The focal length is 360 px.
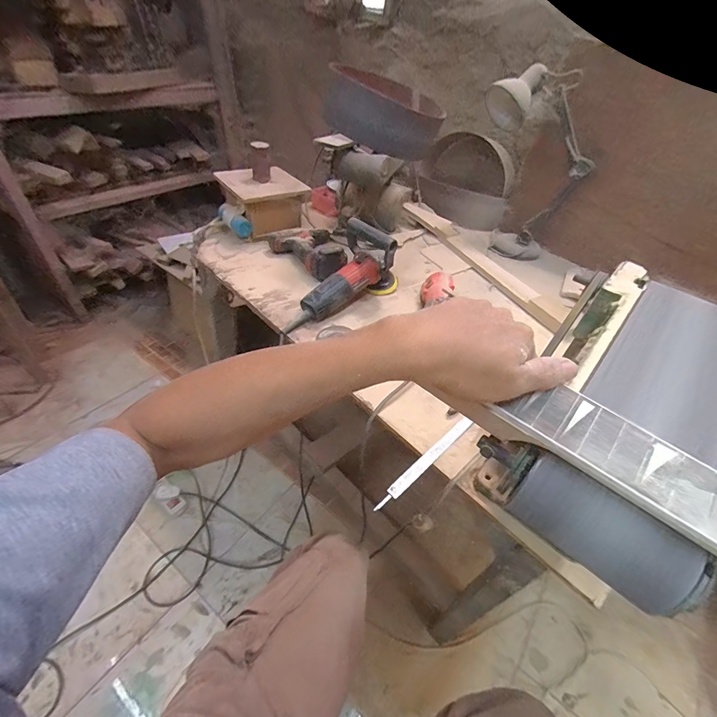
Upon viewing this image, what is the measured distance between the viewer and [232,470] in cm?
125.5

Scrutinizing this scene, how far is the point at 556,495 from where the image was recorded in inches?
9.90

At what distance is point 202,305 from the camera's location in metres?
1.088

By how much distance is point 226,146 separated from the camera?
5.945ft

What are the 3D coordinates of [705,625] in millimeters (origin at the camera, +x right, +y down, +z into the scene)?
(975, 750, 1015)

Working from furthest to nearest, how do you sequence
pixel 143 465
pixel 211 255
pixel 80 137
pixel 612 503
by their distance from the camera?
pixel 80 137, pixel 211 255, pixel 143 465, pixel 612 503

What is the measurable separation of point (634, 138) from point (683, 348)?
0.785 metres

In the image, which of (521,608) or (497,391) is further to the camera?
(521,608)

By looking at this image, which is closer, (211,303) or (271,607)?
(271,607)

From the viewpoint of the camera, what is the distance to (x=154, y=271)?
1.775 meters

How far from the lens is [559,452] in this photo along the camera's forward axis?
0.252m

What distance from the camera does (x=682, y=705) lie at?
914 mm

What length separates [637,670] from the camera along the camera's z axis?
955mm

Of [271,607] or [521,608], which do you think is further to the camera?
[521,608]

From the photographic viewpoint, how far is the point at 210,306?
1.106 metres

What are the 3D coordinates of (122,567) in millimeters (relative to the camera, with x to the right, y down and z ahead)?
(-655, 582, 1004)

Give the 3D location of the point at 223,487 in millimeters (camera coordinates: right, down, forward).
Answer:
(-451, 428, 1202)

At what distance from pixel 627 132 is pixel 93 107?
173.0 cm

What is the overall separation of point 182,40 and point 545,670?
275.0cm

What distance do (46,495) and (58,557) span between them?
3.6 cm

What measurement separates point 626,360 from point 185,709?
63.5cm

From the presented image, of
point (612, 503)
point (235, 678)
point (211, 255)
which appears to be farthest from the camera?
point (211, 255)

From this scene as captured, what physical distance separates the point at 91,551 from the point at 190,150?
2037 millimetres
